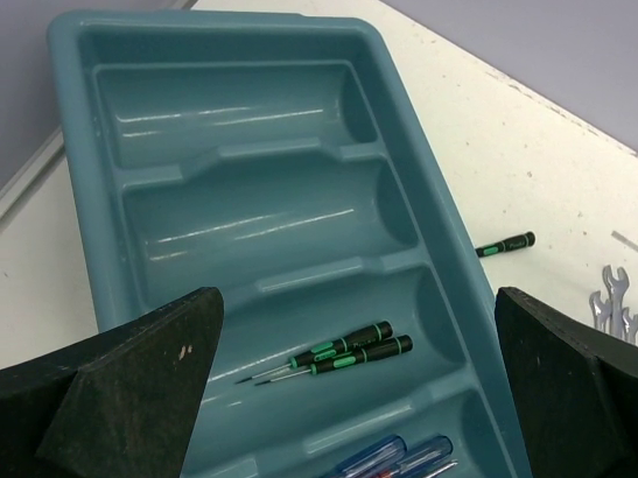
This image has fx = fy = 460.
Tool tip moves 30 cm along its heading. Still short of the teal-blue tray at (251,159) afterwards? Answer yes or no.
no
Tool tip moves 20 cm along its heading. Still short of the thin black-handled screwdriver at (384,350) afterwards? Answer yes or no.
no
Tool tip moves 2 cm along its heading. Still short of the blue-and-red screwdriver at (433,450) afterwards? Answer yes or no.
yes
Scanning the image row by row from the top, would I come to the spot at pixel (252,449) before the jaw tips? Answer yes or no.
No.
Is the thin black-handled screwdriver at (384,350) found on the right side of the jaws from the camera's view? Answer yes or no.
yes
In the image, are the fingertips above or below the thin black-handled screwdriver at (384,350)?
In the image, the fingertips are above the thin black-handled screwdriver at (384,350).
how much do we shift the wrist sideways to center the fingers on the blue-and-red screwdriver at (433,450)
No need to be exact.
My estimate is 6 cm right.
